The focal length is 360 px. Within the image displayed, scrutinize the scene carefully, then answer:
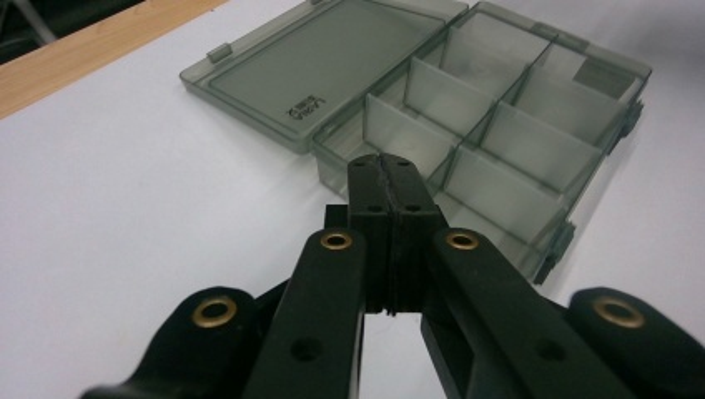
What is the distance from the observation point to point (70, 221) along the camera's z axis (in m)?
0.22

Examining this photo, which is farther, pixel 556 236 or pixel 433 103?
pixel 433 103

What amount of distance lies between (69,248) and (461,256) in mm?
229

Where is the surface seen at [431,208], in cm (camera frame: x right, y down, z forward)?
(1.9, 0.2, 8.7)

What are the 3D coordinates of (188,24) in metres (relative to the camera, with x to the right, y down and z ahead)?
(-0.149, -0.160, 0.326)

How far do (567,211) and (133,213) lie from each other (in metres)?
0.24

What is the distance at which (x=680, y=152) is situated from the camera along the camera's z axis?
0.835ft

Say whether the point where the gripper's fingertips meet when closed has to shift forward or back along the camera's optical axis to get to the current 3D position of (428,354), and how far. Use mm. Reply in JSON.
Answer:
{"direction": "forward", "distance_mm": 67}

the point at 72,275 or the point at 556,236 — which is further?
the point at 72,275

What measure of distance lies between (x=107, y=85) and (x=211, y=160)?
122mm

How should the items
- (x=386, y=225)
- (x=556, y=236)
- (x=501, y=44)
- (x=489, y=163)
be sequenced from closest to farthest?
(x=386, y=225)
(x=556, y=236)
(x=489, y=163)
(x=501, y=44)

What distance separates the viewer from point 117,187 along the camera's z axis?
0.755ft

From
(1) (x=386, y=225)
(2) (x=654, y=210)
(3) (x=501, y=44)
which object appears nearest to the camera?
(1) (x=386, y=225)

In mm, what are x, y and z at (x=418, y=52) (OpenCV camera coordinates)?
(44, -100, 244)

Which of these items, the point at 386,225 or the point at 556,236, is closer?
the point at 386,225

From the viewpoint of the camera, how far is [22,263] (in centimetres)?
20.1

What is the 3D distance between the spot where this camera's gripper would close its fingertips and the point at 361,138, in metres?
0.14

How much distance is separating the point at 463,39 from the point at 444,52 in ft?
0.06

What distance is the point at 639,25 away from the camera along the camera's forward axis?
343 mm

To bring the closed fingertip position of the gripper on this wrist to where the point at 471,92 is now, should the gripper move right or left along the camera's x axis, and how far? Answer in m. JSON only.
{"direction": "right", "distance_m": 0.065}

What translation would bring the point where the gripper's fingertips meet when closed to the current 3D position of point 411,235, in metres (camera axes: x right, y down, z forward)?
(0.004, 0.006, -0.027)

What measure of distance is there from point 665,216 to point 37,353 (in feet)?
1.18

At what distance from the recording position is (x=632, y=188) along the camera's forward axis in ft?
0.78

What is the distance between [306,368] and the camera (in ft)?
0.16

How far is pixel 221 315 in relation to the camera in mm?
62

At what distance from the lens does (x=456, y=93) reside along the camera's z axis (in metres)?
0.23
